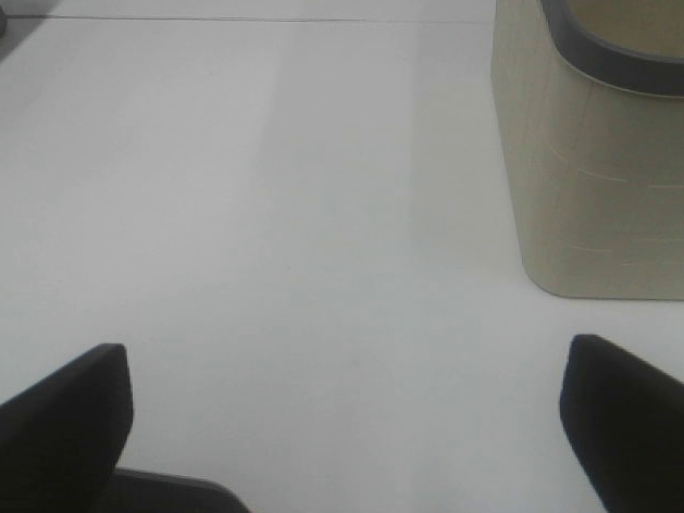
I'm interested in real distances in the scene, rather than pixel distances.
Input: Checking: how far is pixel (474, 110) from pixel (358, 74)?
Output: 143 millimetres
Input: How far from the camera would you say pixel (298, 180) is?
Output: 516 millimetres
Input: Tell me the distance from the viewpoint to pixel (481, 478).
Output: 341 millimetres
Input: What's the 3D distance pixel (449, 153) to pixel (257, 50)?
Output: 292 millimetres
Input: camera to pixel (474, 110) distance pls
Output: 566 millimetres
